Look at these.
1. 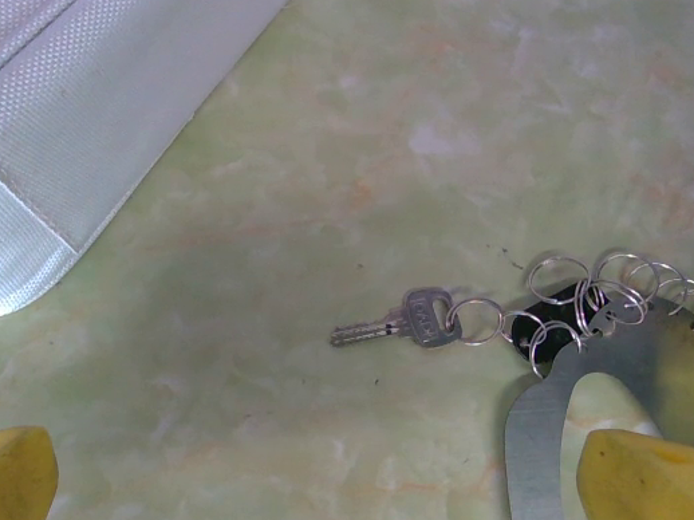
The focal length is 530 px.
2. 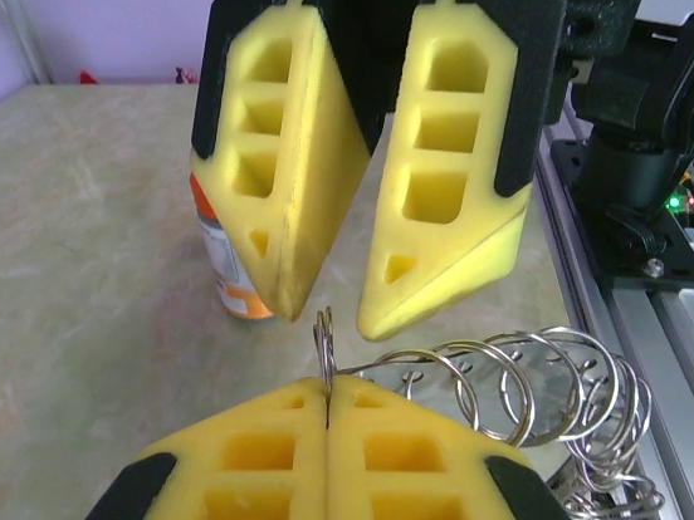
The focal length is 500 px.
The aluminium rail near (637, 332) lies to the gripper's right.
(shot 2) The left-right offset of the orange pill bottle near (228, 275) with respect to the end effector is 6.5 cm left.
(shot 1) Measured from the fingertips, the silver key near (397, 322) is 12.3 cm away.
